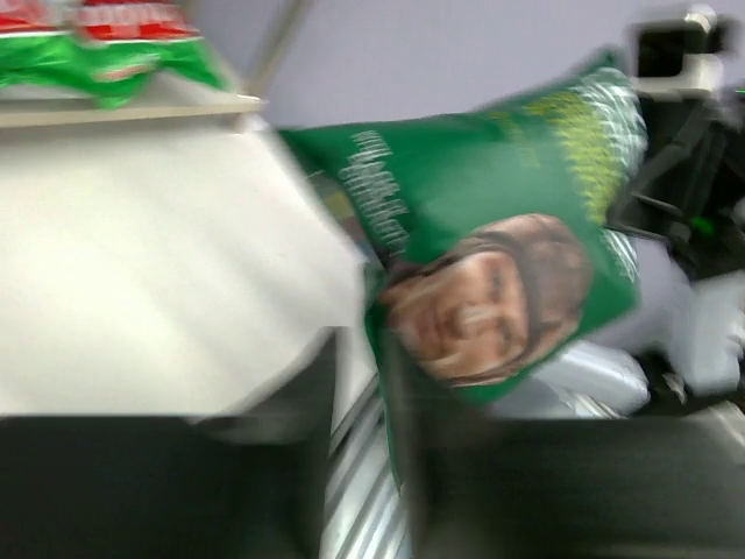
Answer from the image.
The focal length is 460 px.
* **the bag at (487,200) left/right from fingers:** Right by 52 millimeters.
